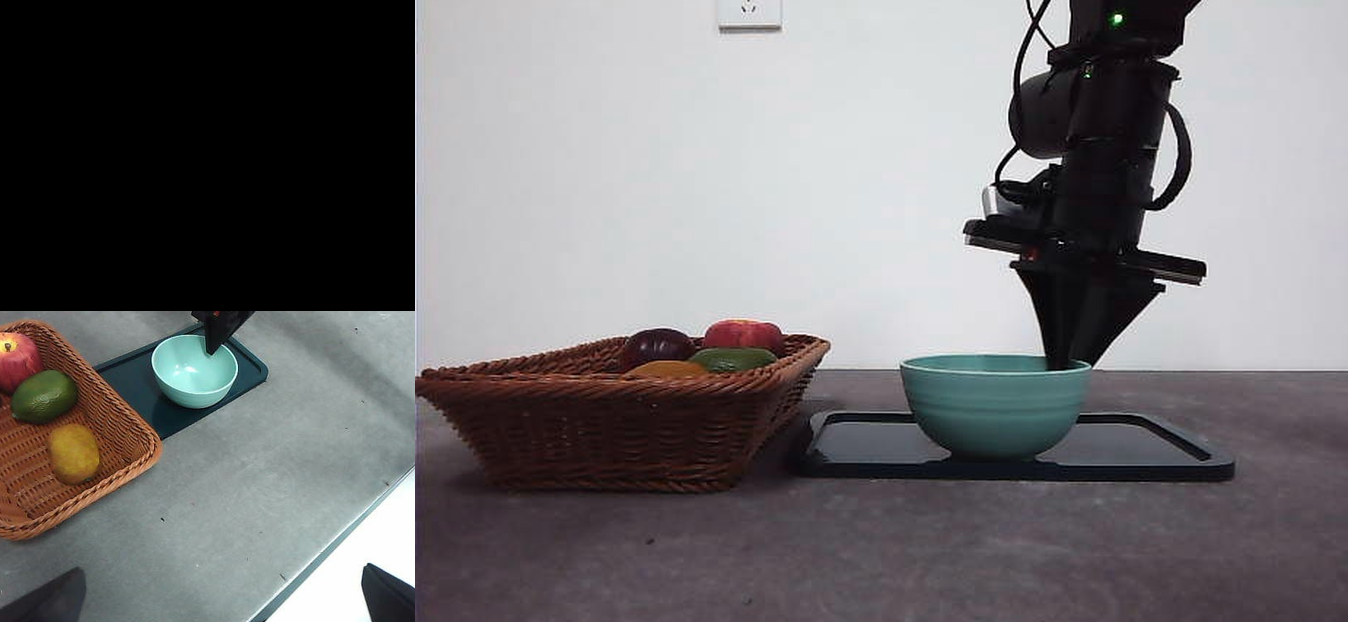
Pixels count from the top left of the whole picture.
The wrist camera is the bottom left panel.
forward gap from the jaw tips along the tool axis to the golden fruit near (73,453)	0.299 m.
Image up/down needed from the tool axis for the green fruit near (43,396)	Up.
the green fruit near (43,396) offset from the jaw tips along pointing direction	0.356 m.
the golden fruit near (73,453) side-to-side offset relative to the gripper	Left by 0.170 m.
